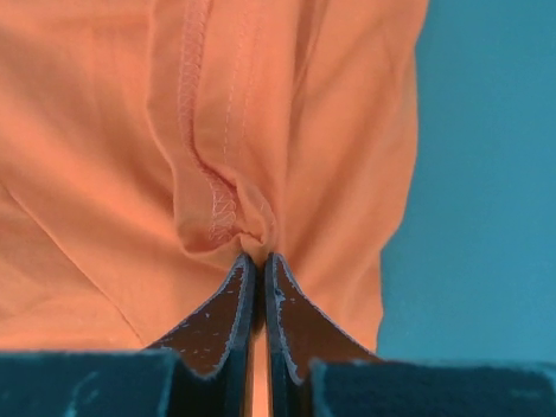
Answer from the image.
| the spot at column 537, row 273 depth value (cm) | 19.7 |
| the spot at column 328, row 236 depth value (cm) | 17.0 |
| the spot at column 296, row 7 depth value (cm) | 15.5 |
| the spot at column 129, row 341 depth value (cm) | 17.5 |
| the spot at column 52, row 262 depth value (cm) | 17.2 |
